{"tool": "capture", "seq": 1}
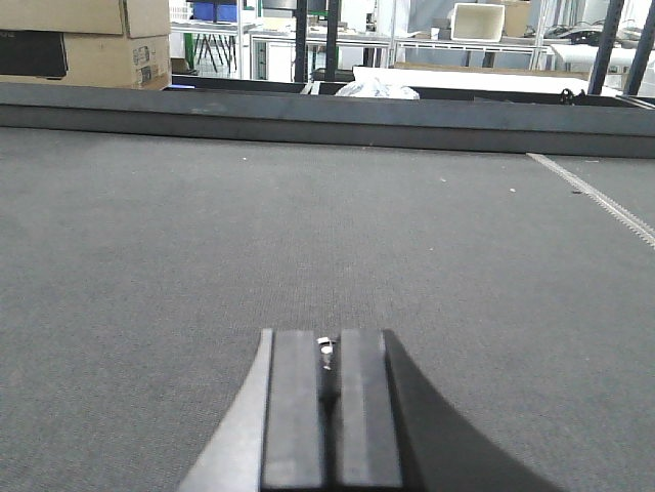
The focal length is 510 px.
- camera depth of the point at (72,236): 52.0 cm
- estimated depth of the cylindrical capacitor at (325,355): 9.9 cm
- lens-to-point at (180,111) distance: 88.3 cm
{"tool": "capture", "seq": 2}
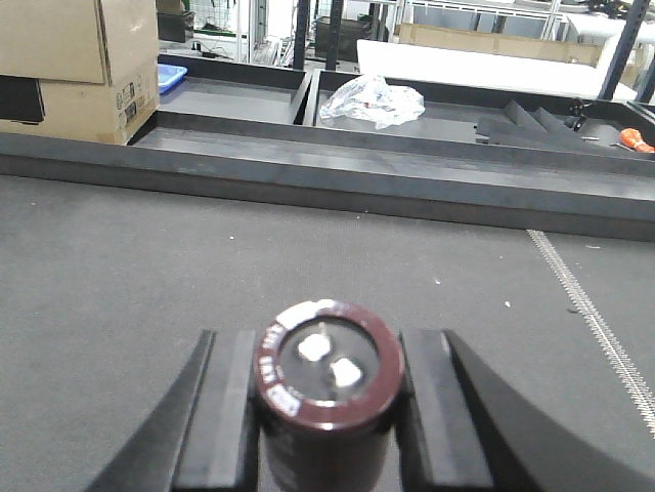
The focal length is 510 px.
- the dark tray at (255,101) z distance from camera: 160.8 cm
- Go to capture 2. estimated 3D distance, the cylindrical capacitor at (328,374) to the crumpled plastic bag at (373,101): 143.7 cm
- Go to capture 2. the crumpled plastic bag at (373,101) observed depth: 147.0 cm
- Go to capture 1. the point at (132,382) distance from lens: 33.6 cm
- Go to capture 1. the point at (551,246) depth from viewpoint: 54.7 cm
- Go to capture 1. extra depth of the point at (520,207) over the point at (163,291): 21.6 cm
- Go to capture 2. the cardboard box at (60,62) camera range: 74.3 cm
